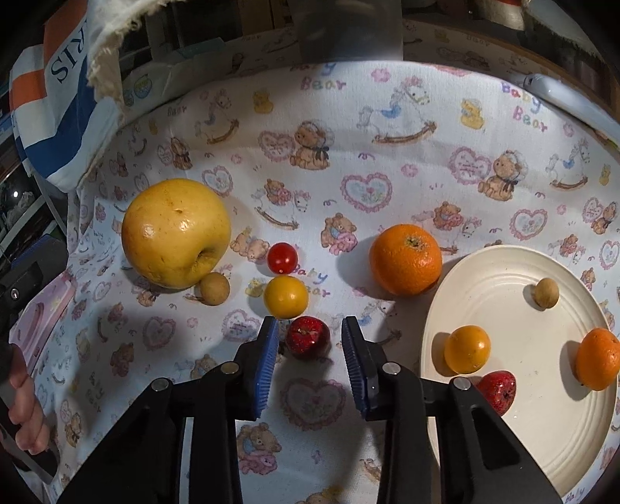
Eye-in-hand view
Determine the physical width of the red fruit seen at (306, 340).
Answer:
approximately 2.4 centimeters
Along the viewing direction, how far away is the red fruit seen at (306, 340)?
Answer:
approximately 12.5 centimeters
